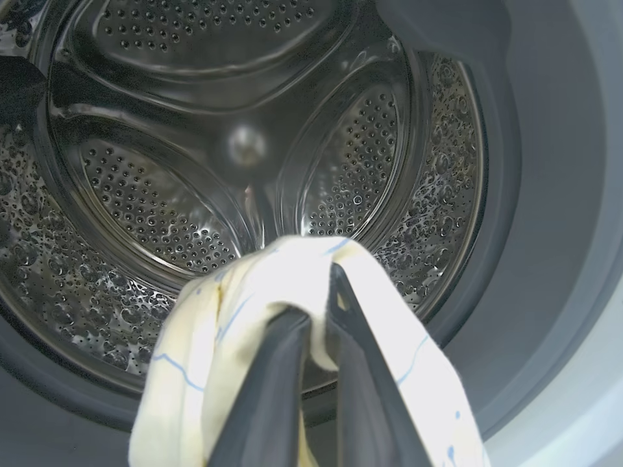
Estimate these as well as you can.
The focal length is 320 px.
Question: From the camera, how far is the point at column 576, row 320 (m)?
Answer: 0.137 m

Question: Estimate depth: the point at column 86, row 450. I need it in m.
Answer: 0.171 m

Question: 0.3 m: is the point at column 102, row 396 farther than that from the camera?
Answer: no

Question: State how much farther from the camera the point at column 65, row 388 is than the point at column 23, row 394. I need it in m.
Answer: 0.026 m

